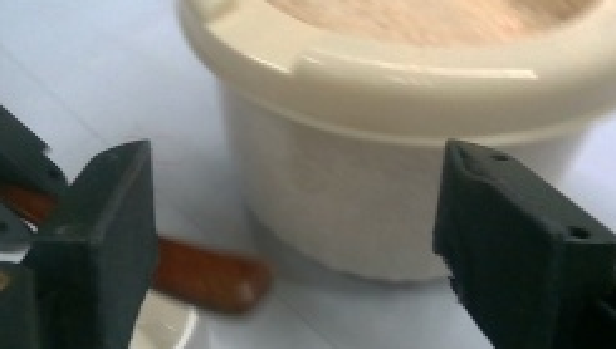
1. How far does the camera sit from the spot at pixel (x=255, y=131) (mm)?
226 mm.
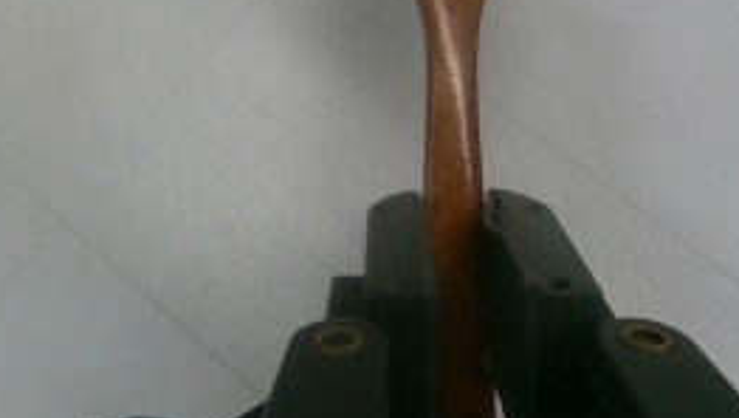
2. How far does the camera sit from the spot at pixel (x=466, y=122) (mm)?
99 mm.
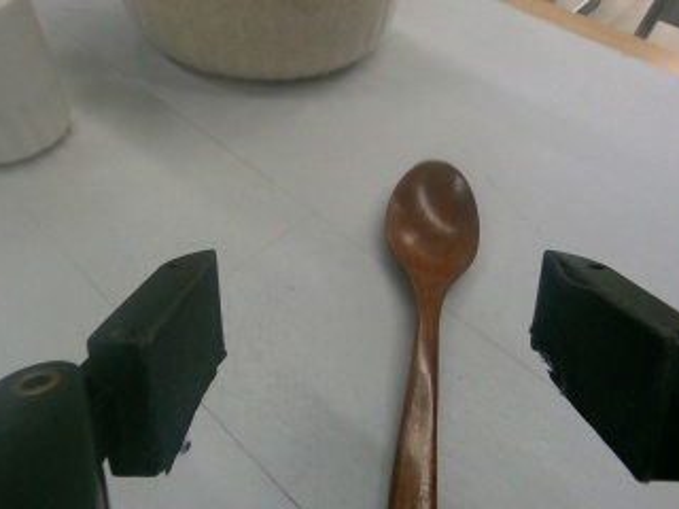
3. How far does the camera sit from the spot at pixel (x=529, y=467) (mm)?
152 mm.
